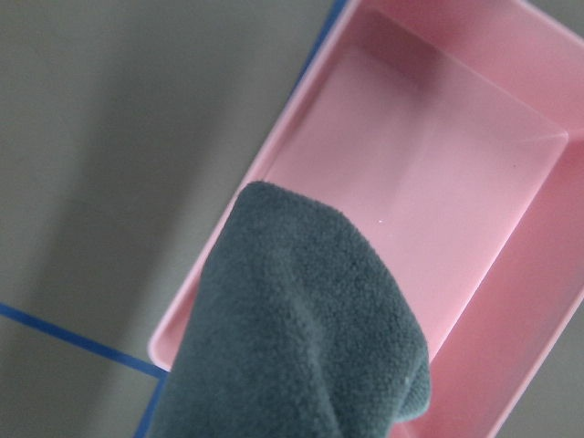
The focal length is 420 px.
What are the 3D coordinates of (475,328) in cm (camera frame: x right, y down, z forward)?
(15.7, 9.6, 36.2)

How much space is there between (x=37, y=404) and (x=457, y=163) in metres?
0.432

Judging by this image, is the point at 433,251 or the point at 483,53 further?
the point at 433,251

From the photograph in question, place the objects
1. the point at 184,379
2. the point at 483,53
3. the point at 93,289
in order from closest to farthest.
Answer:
the point at 184,379 → the point at 483,53 → the point at 93,289

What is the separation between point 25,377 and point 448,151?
425 mm

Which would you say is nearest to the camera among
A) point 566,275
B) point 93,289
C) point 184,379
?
point 184,379

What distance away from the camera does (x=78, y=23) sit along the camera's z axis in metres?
0.347

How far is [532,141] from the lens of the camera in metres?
0.375

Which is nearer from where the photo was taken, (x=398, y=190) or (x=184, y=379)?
(x=184, y=379)

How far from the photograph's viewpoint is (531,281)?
0.336m

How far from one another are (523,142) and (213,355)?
34.8 centimetres

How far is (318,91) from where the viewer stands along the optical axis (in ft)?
1.180

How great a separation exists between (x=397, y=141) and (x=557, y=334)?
19.0 cm

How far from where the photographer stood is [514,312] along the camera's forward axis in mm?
336

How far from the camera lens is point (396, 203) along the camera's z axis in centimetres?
37.4

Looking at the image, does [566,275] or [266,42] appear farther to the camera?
[266,42]

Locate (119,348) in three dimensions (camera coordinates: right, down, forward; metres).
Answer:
(-0.155, 0.116, 0.376)

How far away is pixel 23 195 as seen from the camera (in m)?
0.358

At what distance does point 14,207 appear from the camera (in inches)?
14.13

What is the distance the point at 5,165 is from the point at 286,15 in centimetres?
26.9

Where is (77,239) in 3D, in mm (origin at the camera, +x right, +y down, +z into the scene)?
(-187, 19, 364)

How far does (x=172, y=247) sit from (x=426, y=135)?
0.244 meters

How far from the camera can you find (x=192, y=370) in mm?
141
